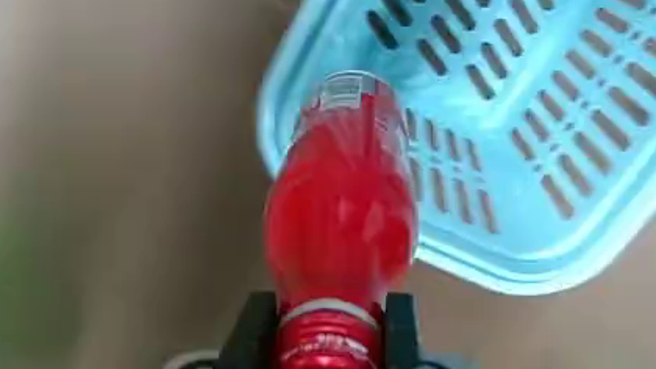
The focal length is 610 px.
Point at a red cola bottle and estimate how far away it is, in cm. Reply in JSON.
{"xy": [339, 210], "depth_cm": 16.2}
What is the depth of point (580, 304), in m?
0.615
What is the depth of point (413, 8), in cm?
48.4
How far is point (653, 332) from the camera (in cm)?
63.3
